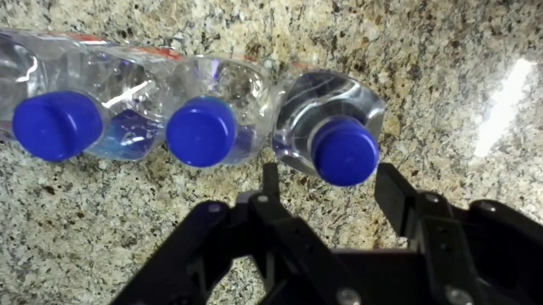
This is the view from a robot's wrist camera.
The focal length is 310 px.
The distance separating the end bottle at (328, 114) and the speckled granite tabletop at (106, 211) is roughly 30.1 cm.
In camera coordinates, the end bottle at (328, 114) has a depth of 16.5 cm.
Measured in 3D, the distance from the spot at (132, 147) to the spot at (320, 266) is 14.6 cm.
